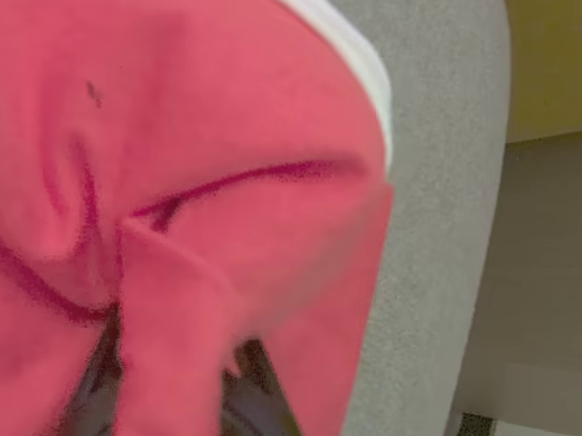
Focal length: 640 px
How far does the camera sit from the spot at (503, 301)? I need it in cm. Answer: 55.7cm
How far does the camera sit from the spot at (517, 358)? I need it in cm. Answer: 53.3cm
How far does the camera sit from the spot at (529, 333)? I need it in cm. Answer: 53.2cm
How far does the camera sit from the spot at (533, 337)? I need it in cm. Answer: 52.8cm
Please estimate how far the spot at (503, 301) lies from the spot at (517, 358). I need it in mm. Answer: 48mm
